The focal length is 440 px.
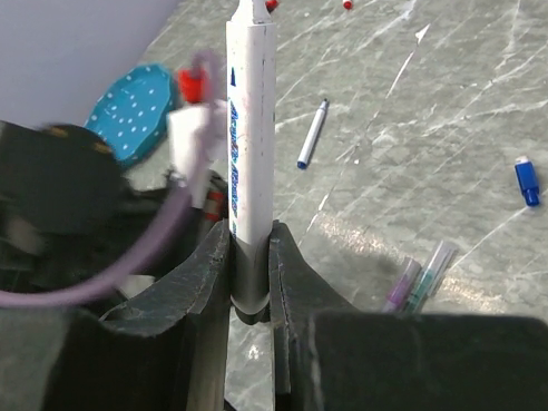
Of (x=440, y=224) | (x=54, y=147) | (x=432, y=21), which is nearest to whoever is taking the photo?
(x=54, y=147)

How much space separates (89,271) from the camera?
258mm

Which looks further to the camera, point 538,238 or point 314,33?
point 314,33

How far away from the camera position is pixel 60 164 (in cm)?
20.1

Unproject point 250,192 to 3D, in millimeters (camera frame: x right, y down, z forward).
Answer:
(-7, -4, 121)

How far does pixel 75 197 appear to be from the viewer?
0.202 m

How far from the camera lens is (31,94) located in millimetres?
695

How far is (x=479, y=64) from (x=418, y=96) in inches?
2.44

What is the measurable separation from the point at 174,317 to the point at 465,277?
12.43 inches

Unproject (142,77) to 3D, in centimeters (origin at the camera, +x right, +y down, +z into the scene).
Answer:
(-21.7, -21.0, 70.2)

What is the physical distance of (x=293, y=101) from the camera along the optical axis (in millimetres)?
517

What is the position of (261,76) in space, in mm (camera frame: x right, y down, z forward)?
(-3, -32, 107)

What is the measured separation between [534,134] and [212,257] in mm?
345

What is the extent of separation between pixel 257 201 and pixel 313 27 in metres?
0.494

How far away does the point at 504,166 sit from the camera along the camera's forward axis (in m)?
0.358

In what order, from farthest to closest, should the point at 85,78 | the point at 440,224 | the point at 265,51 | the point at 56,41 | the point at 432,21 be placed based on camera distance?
the point at 85,78, the point at 56,41, the point at 432,21, the point at 440,224, the point at 265,51

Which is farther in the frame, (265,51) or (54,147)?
(54,147)

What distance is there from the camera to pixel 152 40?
806 millimetres

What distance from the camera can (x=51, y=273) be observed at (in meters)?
0.245

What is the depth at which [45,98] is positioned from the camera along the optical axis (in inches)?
27.97

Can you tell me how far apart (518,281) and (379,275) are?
0.104 m

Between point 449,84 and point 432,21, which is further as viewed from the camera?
point 432,21

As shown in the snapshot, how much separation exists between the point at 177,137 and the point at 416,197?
220 millimetres
